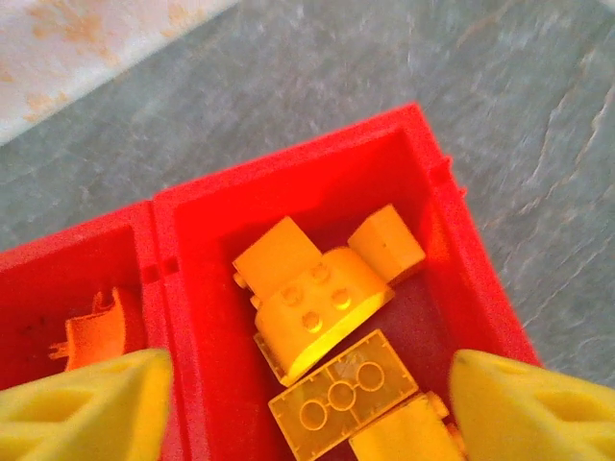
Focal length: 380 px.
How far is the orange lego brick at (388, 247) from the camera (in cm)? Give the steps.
Real size ≈ 2.6 cm
Edge pixels: (370, 265), (408, 228)
Size in the image = √((408 - 370)² + (265 - 228)²) = 53 px
Depth = focal length × real size / size in the image = 380 × 2.6 / 53 = 18.6 cm
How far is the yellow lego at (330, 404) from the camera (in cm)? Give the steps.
Real size ≈ 6.4 cm
Edge pixels: (284, 435), (398, 359)
Size in the image = √((398 - 284)² + (435 - 359)²) = 137 px
Depth = focal length × real size / size in the image = 380 × 6.4 / 137 = 17.8 cm
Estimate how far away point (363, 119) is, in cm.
24.4
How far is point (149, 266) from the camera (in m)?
0.153
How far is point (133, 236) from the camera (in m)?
0.168
